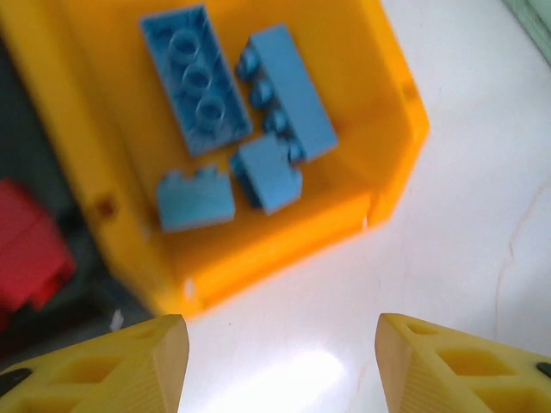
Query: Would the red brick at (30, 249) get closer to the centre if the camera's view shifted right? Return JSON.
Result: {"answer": "no"}
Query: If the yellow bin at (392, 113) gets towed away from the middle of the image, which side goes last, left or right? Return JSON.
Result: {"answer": "left"}
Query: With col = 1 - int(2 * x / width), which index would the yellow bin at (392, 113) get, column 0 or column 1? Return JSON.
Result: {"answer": "column 0"}
